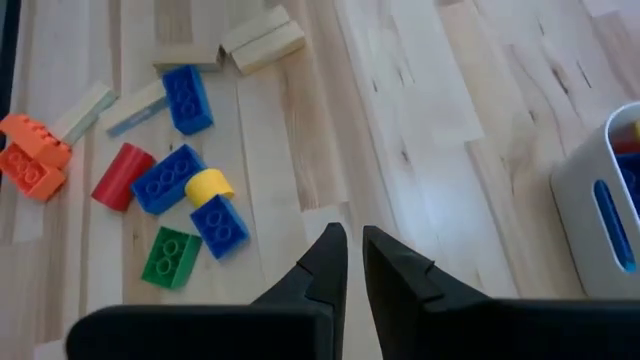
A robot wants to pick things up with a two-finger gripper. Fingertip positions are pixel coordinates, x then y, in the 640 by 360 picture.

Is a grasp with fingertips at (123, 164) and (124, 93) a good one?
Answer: No

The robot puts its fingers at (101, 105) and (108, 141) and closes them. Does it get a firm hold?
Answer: No

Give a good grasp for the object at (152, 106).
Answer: [[168, 114], [213, 85]]

